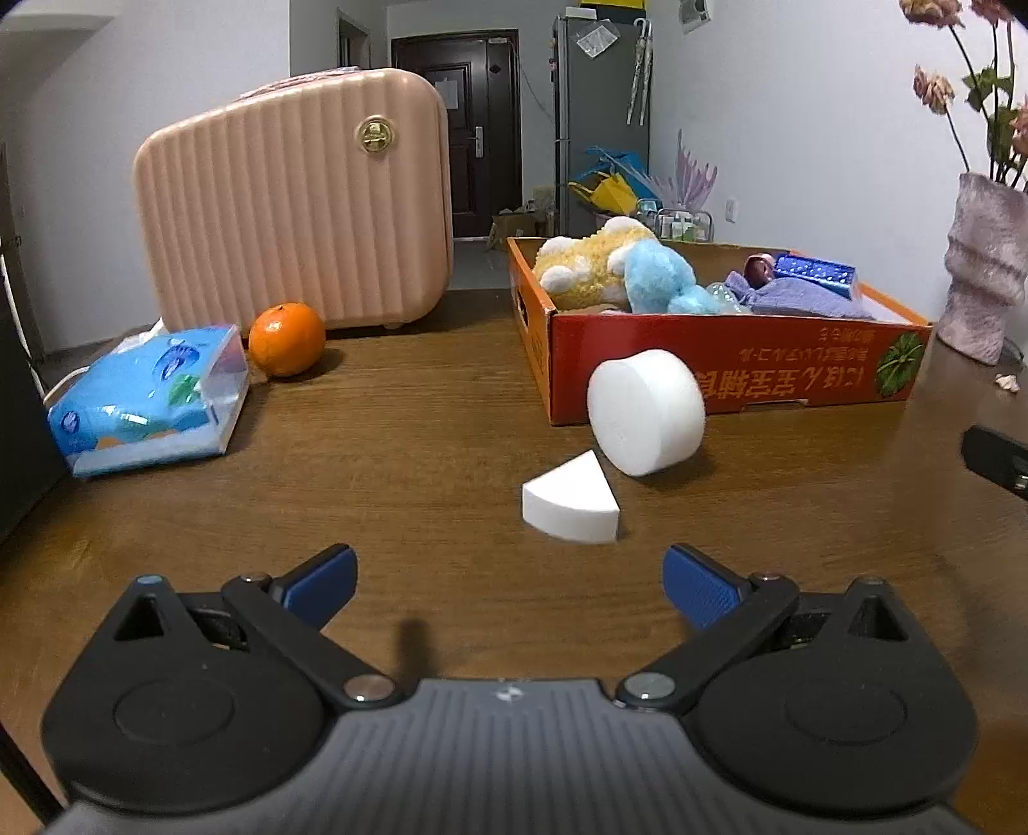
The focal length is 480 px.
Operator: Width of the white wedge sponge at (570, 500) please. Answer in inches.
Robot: 1.5in, roughly.
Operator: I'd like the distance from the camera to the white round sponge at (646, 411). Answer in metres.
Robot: 0.210m.
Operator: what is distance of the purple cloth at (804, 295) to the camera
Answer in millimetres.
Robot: 289mm from the camera.
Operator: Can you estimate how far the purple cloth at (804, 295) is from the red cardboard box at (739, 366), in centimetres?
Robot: approx 9.3cm
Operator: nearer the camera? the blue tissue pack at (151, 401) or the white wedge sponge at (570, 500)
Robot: The closer one is the white wedge sponge.
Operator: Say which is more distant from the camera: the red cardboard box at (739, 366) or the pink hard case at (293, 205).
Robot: The pink hard case is the more distant one.
